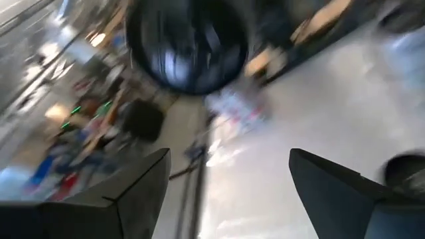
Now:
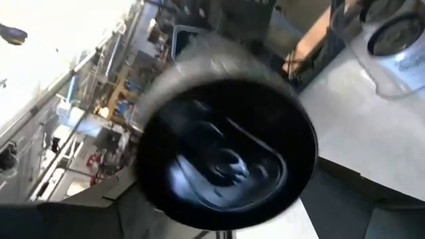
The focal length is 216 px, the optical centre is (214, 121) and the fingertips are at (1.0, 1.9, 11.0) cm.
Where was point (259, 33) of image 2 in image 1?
out of view
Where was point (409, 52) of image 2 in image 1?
[412, 36]
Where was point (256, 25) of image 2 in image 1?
out of view
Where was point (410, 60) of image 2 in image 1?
[411, 44]
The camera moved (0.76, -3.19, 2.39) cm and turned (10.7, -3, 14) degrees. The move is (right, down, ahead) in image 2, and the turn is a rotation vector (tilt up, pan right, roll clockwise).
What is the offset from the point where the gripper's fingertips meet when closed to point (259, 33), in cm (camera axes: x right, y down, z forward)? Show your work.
Match in image 1: out of view, so can't triangulate
Estimated depth ~ 20.6 cm
Right of the camera = (x - centre x) * depth / focal length = (259 - 214) * 20.6 / 216 = 4.3 cm
Down from the camera = (y - centre y) * depth / focal length = (33 - 121) * 20.6 / 216 = -8.4 cm
Offset = (right, down, depth) - fingertips = (4.3, -8.4, 20.6) - (1.0, 1.9, 11.0) = (3.3, -10.3, 9.6) cm
Is that point where the fingertips would close? no
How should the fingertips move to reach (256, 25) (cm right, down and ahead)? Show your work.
Match in image 1: out of view, so can't triangulate
Estimated depth ~ 20.3 cm
Right of the camera = (x - centre x) * depth / focal length = (256 - 214) * 20.3 / 216 = 3.9 cm
Down from the camera = (y - centre y) * depth / focal length = (25 - 121) * 20.3 / 216 = -9.0 cm
Offset = (right, down, depth) - fingertips = (3.9, -9.0, 20.3) - (1.0, 1.9, 11.0) = (2.9, -10.9, 9.3) cm
Is that point where the fingertips would close? no
